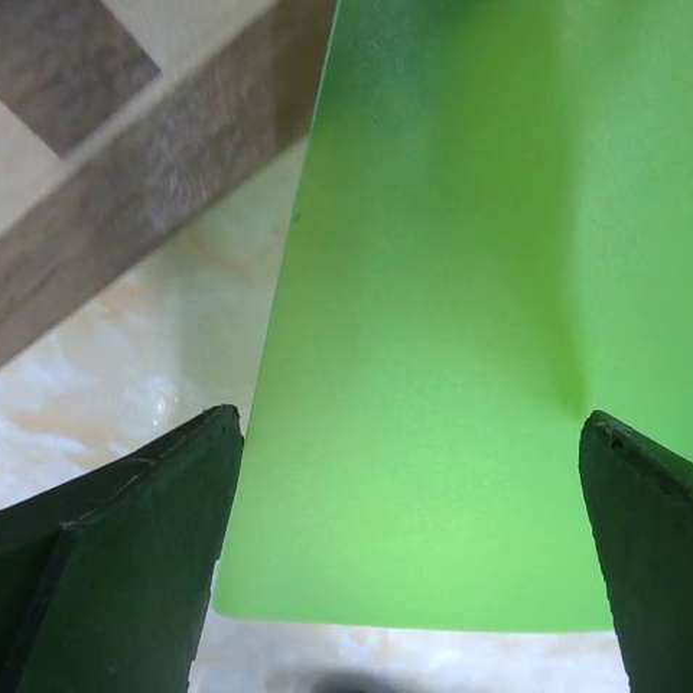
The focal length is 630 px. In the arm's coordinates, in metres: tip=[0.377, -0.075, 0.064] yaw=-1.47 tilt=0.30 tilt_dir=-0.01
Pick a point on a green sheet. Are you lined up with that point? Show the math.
Green sheet: at (651, 202)
Spot straight below the gripper: (402, 376)
Offset right in the picture ≈ 0.054 m
Offset up in the picture ≈ 0.050 m
Picture right, in the arm's axes = (cos(yaw), sin(yaw)) = (cos(-1.47), sin(-1.47)) = (0.101, -0.995)
Picture up, in the arm's axes = (-sin(yaw), cos(yaw)) = (0.995, 0.101)
Move = offset right × picture right + offset up × picture up = 0.054 × (0.101, -0.995) + 0.050 × (0.995, 0.101) = (0.055, -0.049) m
New position = tip + move = (0.377, -0.075) + (0.055, -0.049) = (0.432, -0.124) m
Length of the move = √(0.055² + (-0.049)²) = 0.074 m
Lined up (within 0.02 m)? 0.074 ≥ 0.02, so no
